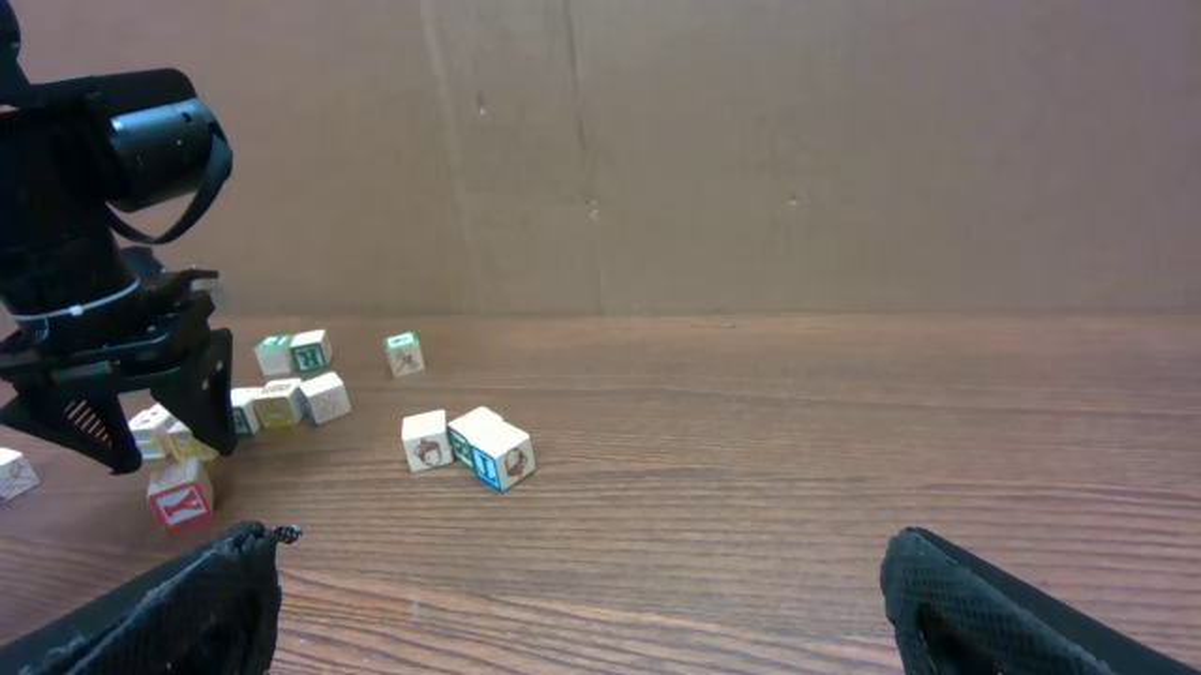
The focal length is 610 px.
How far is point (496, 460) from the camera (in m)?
0.394
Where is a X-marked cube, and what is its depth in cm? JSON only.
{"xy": [423, 428], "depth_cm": 43.3}
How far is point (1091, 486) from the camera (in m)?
0.349
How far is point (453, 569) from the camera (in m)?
0.349
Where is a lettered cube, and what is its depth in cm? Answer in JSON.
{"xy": [402, 345], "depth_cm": 56.8}
